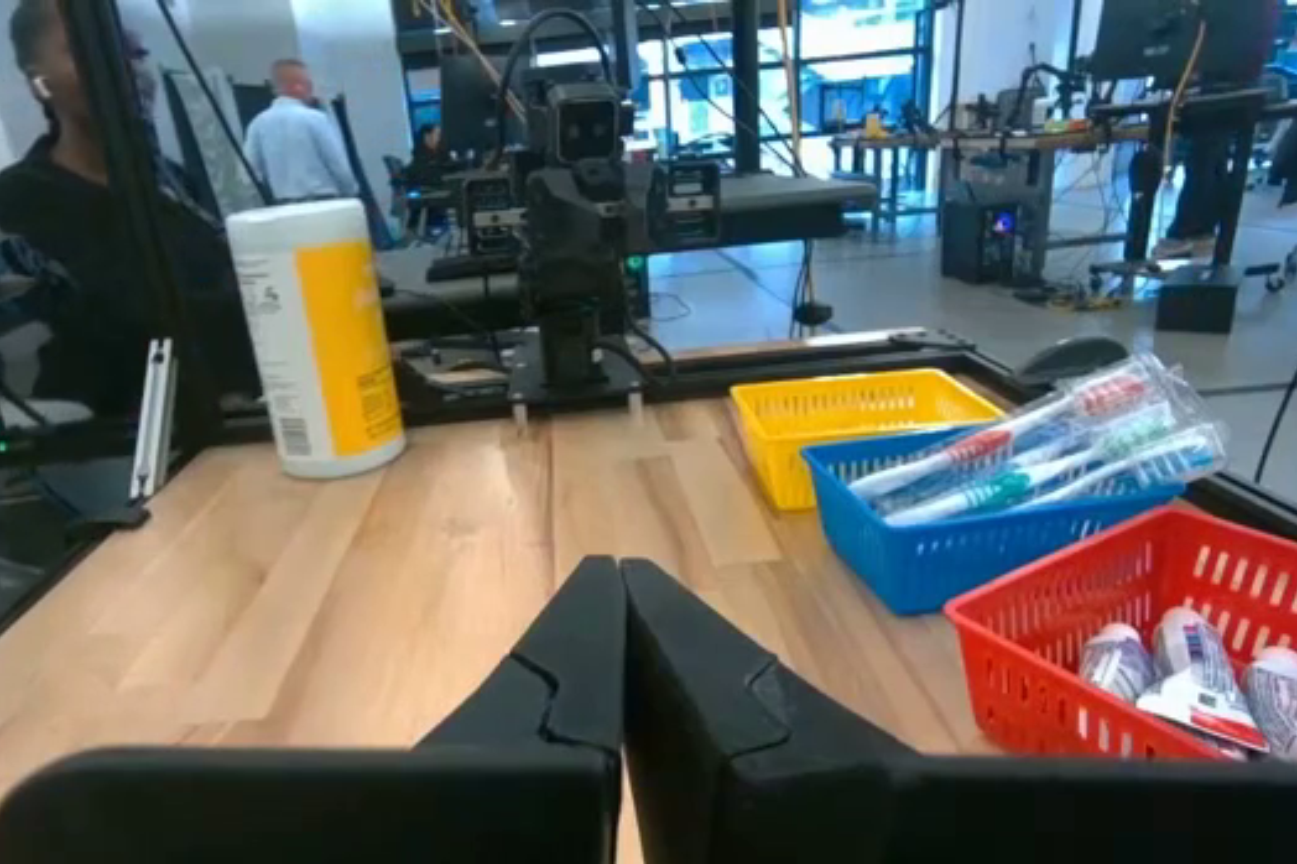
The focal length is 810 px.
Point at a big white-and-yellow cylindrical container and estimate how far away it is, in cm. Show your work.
Position in the image: (298, 243)
Endpoints: (293, 207), (346, 474)
Apparent size = √((346 − 293)² + (474 − 207)²) = 272 px
Real size ≈ 20.9 cm
Distance = focal length × real size ÷ apparent size = 810 × 20.9 ÷ 272 = 62.2 cm
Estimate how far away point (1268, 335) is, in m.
3.40
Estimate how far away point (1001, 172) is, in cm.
453.9
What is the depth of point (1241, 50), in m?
3.61
